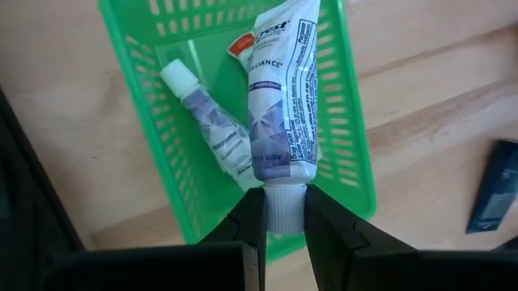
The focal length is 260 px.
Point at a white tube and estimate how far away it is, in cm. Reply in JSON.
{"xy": [283, 69], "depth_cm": 10.0}
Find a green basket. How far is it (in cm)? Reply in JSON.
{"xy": [141, 18], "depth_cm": 13.0}
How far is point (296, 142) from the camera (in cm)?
10.2
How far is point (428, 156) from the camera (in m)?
0.244
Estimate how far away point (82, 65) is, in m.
0.163
